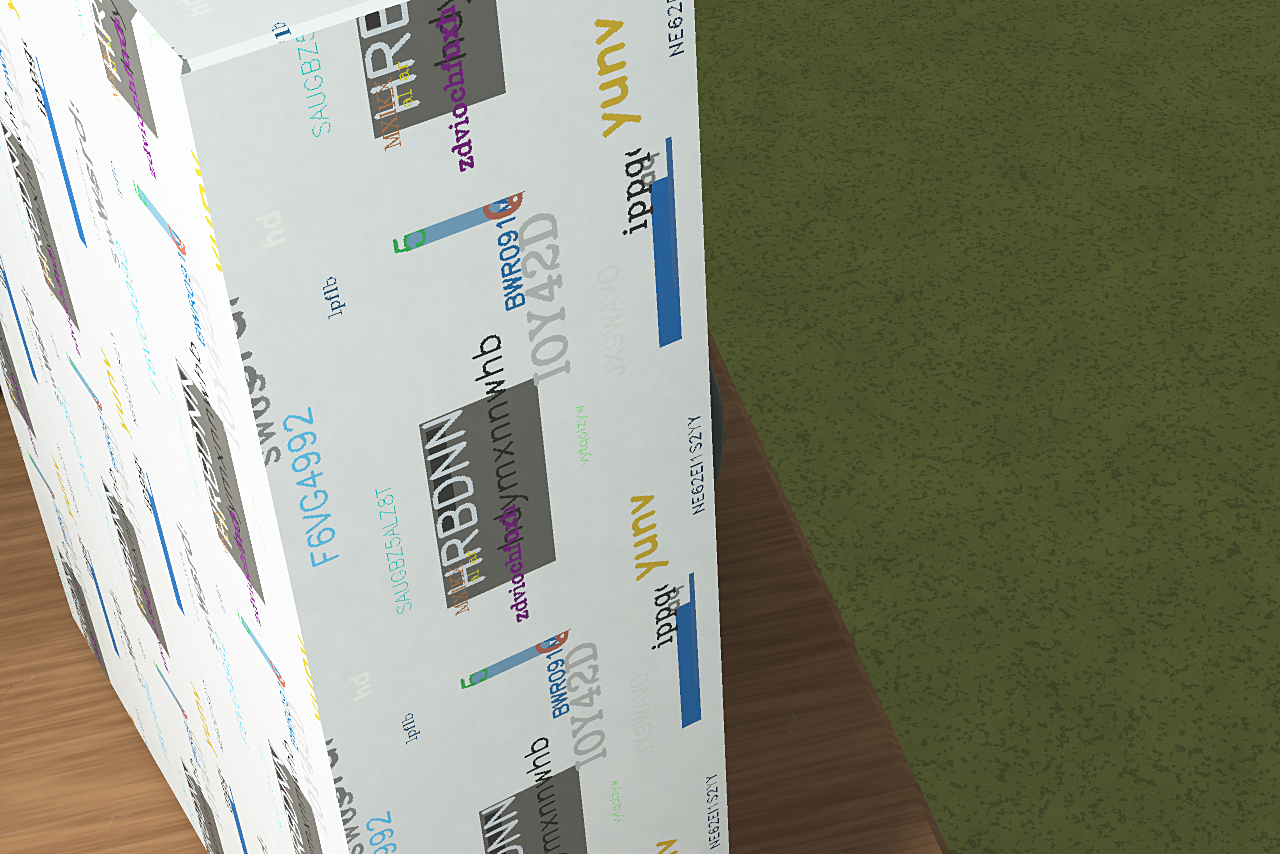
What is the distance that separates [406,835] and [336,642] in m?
0.036

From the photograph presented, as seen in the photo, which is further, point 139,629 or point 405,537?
point 139,629

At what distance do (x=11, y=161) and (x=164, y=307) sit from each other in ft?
0.215

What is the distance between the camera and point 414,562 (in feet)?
0.787

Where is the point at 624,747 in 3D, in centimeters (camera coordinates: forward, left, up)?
(27.8, 0.2, -4.1)

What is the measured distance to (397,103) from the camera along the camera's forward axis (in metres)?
0.206

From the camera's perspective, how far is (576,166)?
221 mm

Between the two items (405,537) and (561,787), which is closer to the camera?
(405,537)

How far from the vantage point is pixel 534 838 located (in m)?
0.279

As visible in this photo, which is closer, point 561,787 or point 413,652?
point 413,652

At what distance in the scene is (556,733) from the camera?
0.884 feet

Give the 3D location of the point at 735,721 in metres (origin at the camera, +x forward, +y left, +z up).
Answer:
(0.399, -0.018, -0.055)

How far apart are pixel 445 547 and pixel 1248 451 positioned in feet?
5.495

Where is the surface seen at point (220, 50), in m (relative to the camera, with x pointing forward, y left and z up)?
(0.193, 0.038, 0.034)

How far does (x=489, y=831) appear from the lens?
273 millimetres

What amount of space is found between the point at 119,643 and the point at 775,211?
70.60 inches

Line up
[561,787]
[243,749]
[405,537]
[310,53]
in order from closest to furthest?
[310,53], [405,537], [561,787], [243,749]

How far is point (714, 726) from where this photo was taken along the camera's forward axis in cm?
28.6

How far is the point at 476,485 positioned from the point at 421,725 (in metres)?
0.034

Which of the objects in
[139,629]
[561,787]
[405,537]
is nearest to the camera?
[405,537]

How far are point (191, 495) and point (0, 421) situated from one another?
0.761 ft

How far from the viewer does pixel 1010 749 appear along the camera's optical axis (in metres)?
1.587

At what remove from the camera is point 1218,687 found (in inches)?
63.92
